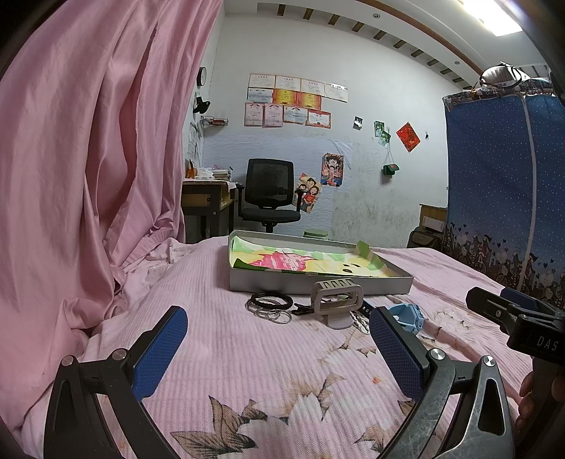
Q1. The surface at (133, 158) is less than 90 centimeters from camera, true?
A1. Yes

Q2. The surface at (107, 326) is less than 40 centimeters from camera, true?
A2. Yes

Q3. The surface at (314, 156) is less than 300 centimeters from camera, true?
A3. Yes

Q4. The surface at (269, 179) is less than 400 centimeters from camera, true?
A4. Yes

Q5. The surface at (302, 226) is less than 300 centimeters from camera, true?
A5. Yes

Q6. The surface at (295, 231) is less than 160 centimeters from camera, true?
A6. No

